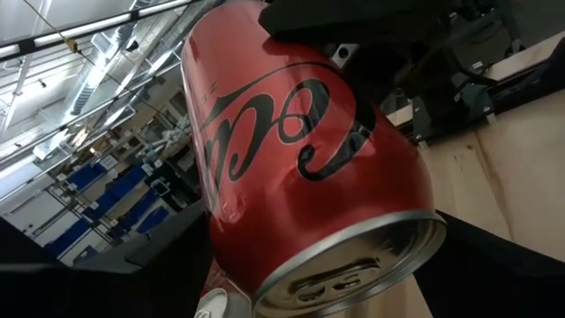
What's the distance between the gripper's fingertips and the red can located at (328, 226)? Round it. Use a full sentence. The Euclidean distance from the gripper fingertips to the red can located at (328, 226) is 4 centimetres.
